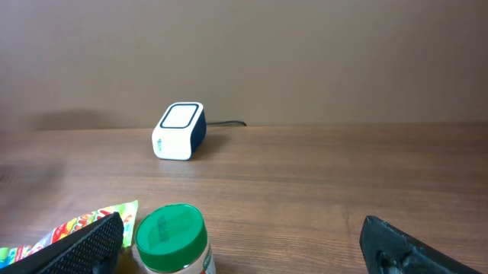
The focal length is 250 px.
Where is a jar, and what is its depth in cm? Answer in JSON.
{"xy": [171, 240], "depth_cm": 21.9}
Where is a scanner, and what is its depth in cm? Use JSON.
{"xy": [180, 132], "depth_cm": 50.5}
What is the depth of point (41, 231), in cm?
36.7
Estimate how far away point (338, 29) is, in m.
0.51
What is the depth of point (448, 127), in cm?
54.0
